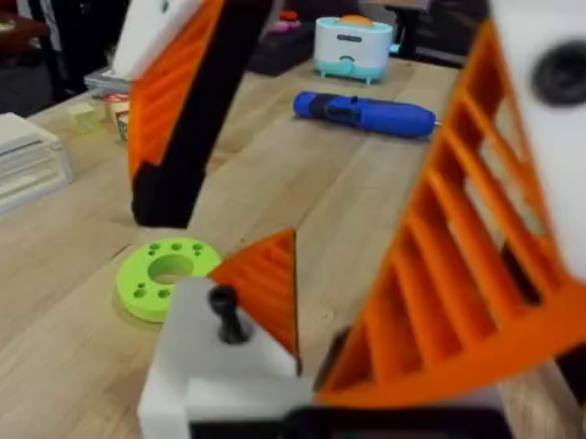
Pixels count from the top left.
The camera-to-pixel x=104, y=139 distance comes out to 60 cm.
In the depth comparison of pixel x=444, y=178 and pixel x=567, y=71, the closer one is pixel x=567, y=71.
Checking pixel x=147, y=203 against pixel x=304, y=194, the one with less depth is pixel x=147, y=203.
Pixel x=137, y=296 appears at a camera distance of 36 cm.
